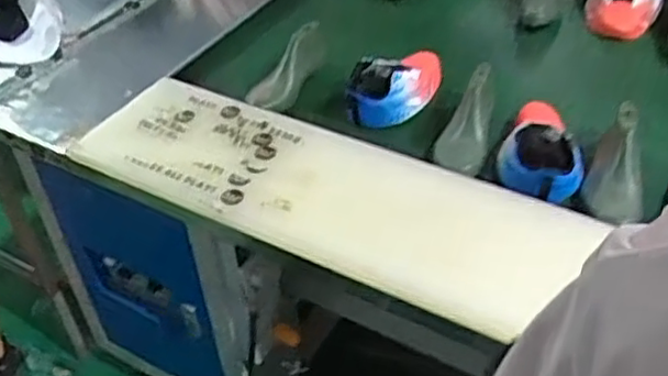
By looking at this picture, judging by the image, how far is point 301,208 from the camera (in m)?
1.095

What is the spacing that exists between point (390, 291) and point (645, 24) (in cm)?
93.7

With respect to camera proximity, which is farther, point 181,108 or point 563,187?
point 181,108

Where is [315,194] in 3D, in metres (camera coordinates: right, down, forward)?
(-0.027, 0.009, 1.123)

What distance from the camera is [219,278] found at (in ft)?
4.114

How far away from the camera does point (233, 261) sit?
1.216 m

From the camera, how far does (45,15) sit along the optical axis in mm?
1546

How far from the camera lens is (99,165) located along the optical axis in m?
1.236

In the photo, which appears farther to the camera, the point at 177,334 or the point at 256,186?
the point at 177,334

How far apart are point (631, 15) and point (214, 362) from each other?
111.4 cm

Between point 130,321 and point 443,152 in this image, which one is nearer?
point 443,152

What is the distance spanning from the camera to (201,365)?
1.532 meters

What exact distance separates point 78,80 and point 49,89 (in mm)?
58

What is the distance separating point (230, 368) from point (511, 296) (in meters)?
0.692

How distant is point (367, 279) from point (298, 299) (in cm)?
40.4

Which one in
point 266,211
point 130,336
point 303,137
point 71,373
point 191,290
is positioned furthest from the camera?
point 71,373

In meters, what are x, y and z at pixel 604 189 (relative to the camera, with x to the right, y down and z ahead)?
(0.400, 0.002, 1.096)

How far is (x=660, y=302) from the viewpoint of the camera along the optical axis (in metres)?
0.238

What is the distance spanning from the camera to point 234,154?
119.5cm

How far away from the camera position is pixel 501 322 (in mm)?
962

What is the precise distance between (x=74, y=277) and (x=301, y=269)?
2.541 ft

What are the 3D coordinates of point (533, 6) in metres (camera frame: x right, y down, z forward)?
(0.404, -0.368, 1.503)

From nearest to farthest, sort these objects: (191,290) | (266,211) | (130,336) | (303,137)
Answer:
(266,211), (303,137), (191,290), (130,336)
